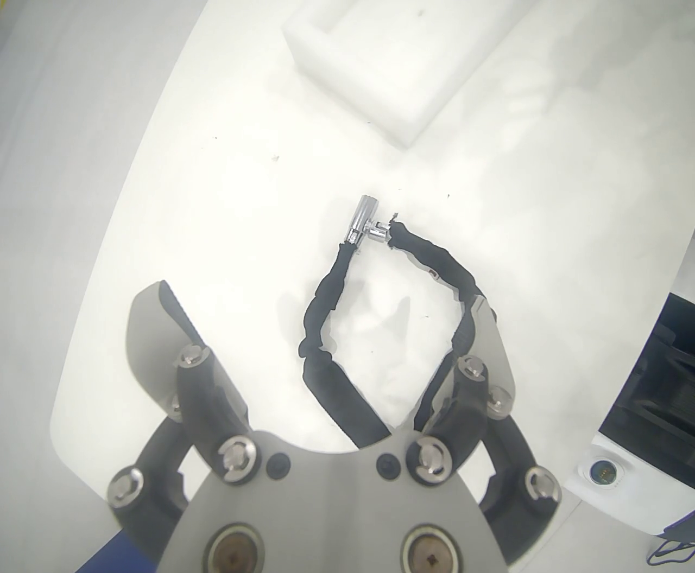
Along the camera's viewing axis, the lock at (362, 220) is 260 mm out.
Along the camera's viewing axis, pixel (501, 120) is 244 mm out.
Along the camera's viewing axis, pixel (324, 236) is 280 mm out.
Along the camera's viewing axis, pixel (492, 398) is 84 mm out.
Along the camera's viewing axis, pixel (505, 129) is 244 mm out.
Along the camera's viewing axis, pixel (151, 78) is 1070 mm out.
